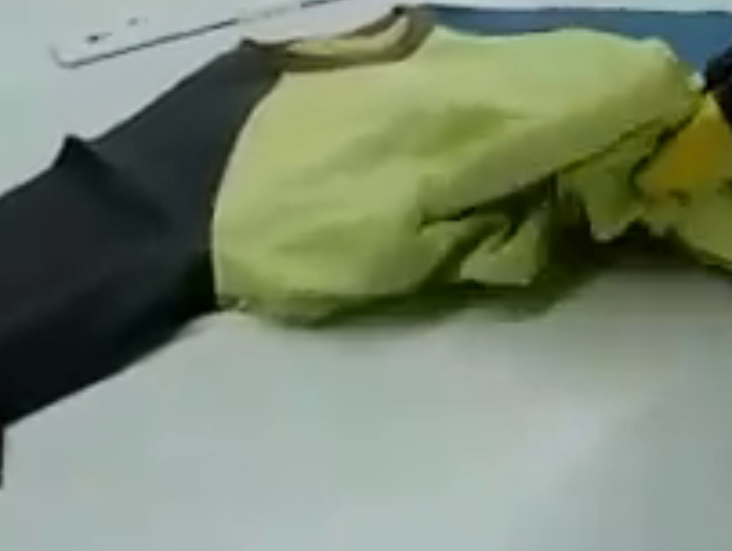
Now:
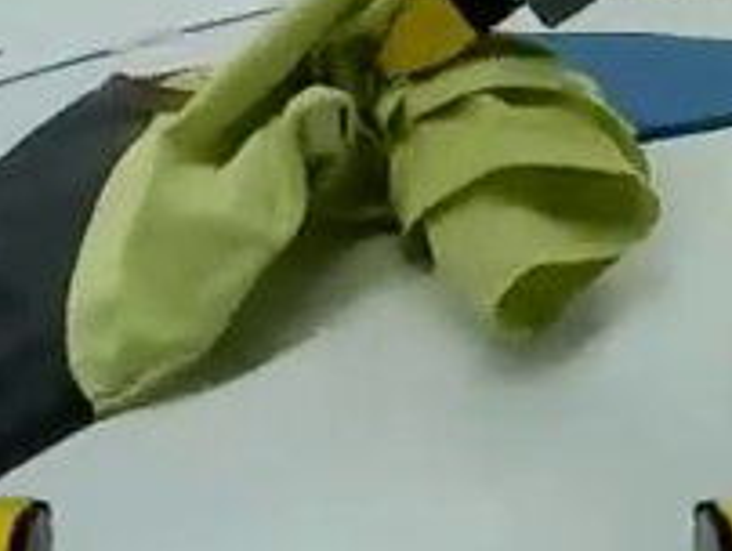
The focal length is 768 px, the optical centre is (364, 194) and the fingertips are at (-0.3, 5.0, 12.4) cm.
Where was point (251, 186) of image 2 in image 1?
[399, 151]
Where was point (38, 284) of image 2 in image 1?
[183, 209]
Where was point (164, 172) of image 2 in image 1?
[303, 128]
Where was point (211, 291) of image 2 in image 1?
[360, 234]
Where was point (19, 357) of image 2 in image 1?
[166, 267]
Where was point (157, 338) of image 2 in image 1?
[303, 267]
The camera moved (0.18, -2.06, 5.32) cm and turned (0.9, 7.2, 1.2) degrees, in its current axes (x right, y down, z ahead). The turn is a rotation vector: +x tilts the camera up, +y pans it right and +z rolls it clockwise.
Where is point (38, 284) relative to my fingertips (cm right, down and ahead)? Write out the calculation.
Same point in image 1: (183, 209)
Lens distortion: too large to triangulate
Depth ≈ 26.4 cm
Right of the camera ≈ -12.0 cm
Down from the camera ≈ 3.3 cm
From the fingertips = (right, down, depth) − fingertips = (-12.0, 3.3, 26.4) − (-0.3, 5.0, 12.4) = (-11.7, -1.7, 14.0) cm
Between the fingers? no
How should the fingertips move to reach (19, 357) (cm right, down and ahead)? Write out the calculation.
Same point in image 1: (166, 267)
Lens distortion: too large to triangulate
Depth ≈ 23.4 cm
Right of the camera ≈ -11.5 cm
Down from the camera ≈ 5.4 cm
From the fingertips = (right, down, depth) − fingertips = (-11.5, 5.4, 23.4) − (-0.3, 5.0, 12.4) = (-11.2, 0.4, 11.0) cm
Between the fingers? no
